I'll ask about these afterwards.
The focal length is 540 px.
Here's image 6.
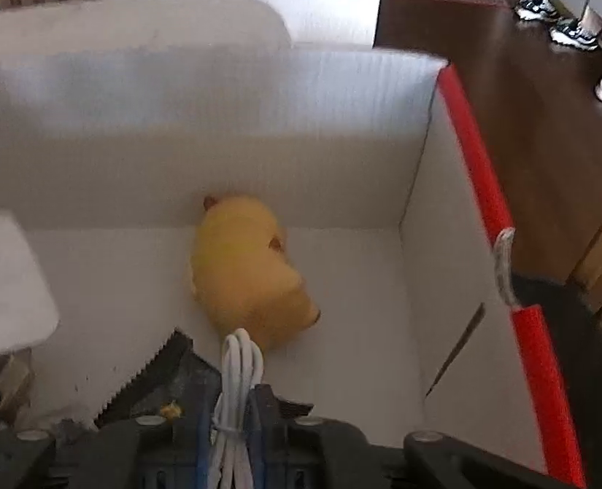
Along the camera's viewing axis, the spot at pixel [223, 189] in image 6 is 10.6 inches out.
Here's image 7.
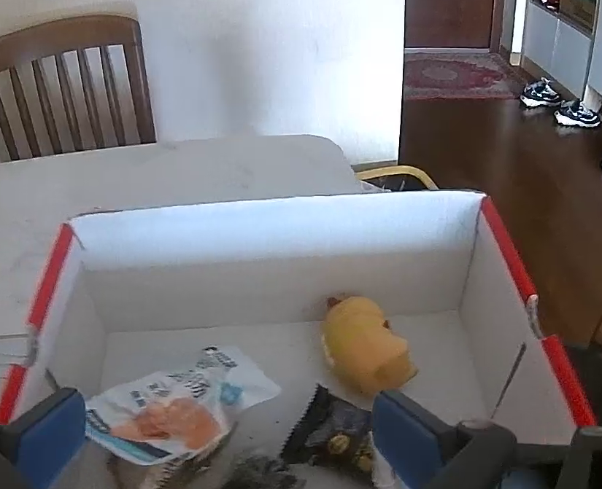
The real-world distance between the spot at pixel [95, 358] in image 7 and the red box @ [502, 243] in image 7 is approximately 10.9 inches.
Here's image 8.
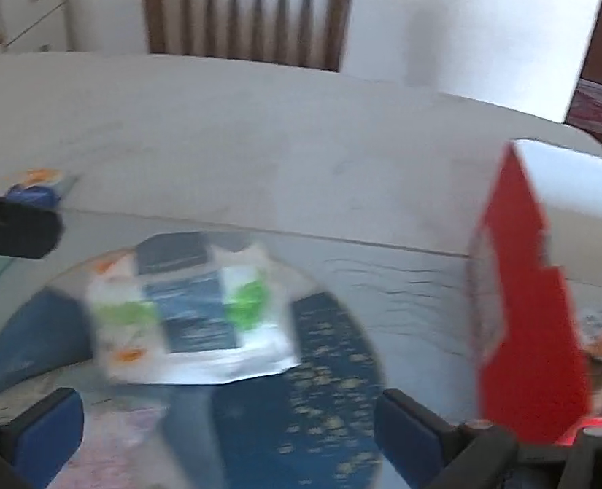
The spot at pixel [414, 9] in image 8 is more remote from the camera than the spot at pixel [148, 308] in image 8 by 33.9 inches.
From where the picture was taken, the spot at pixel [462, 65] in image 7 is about 106.8 inches away.
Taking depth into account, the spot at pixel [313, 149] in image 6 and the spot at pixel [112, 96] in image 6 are 3.7 inches apart.
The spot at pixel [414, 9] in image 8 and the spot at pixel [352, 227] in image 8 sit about 36.7 inches from each other.
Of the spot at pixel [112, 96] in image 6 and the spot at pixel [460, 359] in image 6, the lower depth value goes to the spot at pixel [460, 359] in image 6.
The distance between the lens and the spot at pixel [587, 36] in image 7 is 82.0 inches.
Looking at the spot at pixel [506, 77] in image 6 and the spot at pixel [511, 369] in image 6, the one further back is the spot at pixel [506, 77] in image 6.
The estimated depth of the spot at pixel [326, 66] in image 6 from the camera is 8.6 inches.
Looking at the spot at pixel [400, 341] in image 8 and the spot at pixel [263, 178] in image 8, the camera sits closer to the spot at pixel [400, 341] in image 8.
